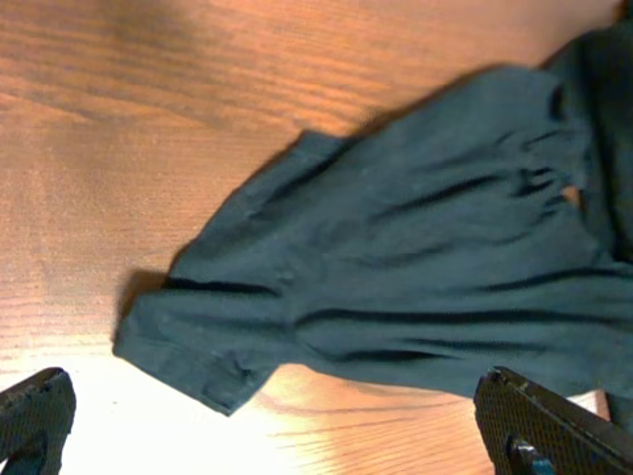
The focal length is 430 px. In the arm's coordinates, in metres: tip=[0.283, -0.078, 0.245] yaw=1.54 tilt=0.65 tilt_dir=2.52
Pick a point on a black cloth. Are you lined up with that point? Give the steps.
Black cloth: pixel (398, 264)
Going straight down, the gripper lands at: (150, 305)
Error right in the picture ≈ 0.233 m
Error up in the picture ≈ 0.033 m
Picture right, in the arm's axes = (cos(yaw), sin(yaw)) = (cos(1.54), sin(1.54)) = (0.031, 1.000)
Picture up, in the arm's axes = (-sin(yaw), cos(yaw)) = (-1.000, 0.031)
Move = error right · picture right + error up · picture up = 0.233 · (0.031, 1.000) + 0.033 · (-1.000, 0.031) = (-0.026, 0.234) m
New position = tip + move = (0.283, -0.078) + (-0.026, 0.234) = (0.257, 0.156) m
Length of the move = √((-0.026)² + 0.234²) = 0.235 m
Lined up (within 0.02 m)? 0.235 ≥ 0.02, so no
